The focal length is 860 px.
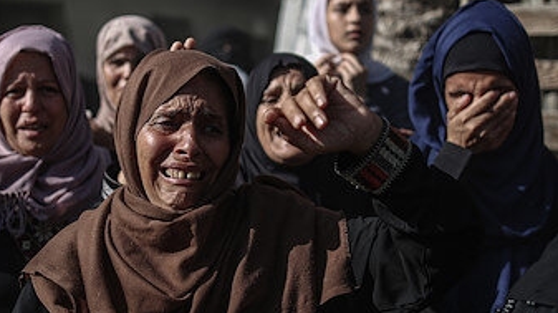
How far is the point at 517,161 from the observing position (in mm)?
2527

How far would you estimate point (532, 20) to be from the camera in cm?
387

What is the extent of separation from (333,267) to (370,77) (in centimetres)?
266

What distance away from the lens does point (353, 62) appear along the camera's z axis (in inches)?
172

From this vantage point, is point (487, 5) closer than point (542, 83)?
Yes

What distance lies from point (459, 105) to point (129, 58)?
2296mm

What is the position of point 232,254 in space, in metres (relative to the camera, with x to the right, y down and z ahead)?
(-0.11, 0.23, 2.03)

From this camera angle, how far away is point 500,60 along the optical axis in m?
2.54

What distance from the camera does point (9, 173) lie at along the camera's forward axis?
2.78m

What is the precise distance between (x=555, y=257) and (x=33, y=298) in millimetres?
1208

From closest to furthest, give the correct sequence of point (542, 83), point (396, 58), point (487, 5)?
point (487, 5) → point (542, 83) → point (396, 58)

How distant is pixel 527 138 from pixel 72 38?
1118 cm

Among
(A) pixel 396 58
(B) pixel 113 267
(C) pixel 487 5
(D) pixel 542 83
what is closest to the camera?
(B) pixel 113 267

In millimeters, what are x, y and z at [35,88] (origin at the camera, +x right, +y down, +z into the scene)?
(-812, -226, 2860)

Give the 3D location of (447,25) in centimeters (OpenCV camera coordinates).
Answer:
(53, -41, 276)

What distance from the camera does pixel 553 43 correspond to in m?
3.93

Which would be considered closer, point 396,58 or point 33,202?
point 33,202

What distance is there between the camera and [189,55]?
6.91 feet

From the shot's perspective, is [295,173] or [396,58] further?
[396,58]

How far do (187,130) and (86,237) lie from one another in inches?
14.0

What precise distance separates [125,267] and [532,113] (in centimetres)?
132

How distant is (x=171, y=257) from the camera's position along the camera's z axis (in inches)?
78.3

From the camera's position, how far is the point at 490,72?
2.55 metres
